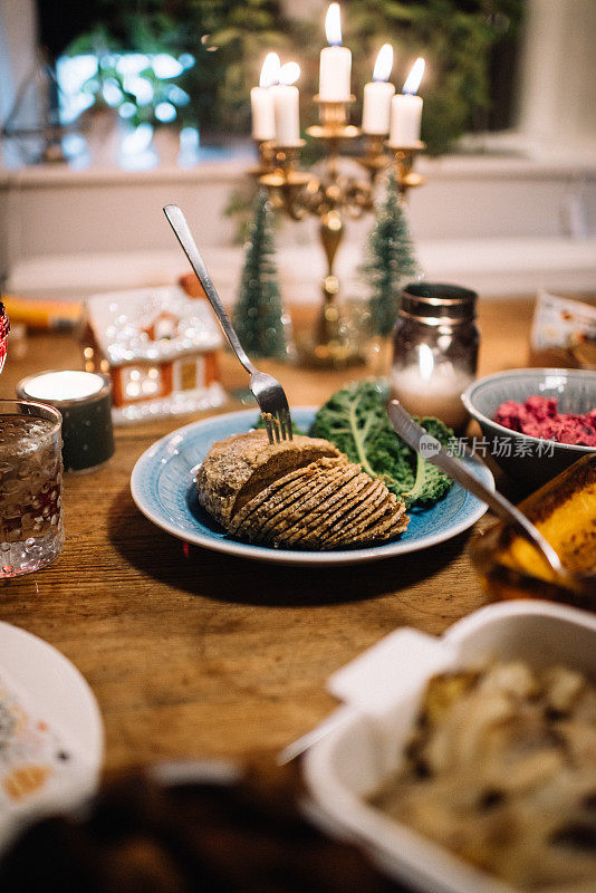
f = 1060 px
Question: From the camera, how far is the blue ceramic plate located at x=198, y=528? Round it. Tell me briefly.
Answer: The camera is 75 centimetres from the blue ceramic plate located at x=198, y=528.

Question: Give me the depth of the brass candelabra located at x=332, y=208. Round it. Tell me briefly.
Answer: The camera is 111 centimetres from the brass candelabra located at x=332, y=208.

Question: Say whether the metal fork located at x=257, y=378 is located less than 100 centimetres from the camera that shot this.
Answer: yes

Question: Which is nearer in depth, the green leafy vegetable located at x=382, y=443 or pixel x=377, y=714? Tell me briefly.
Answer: Pixel x=377, y=714 is the nearer one.

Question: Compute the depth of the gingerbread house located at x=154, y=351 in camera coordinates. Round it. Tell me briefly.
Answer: It's roughly 95 centimetres from the lens.

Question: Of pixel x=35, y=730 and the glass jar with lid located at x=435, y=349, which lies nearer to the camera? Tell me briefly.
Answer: Pixel x=35, y=730 is nearer the lens.

